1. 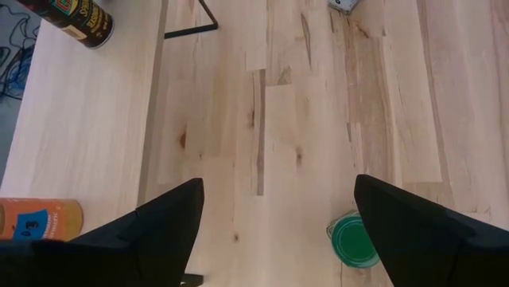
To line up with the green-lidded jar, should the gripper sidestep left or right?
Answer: Right
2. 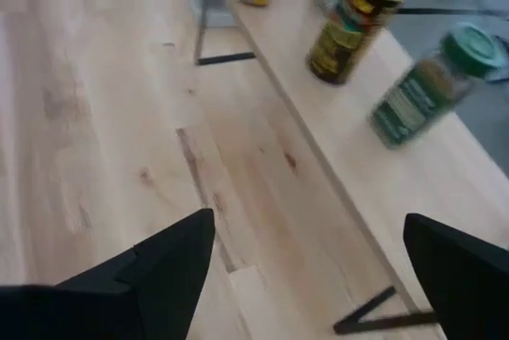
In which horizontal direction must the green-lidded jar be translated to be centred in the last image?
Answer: Left
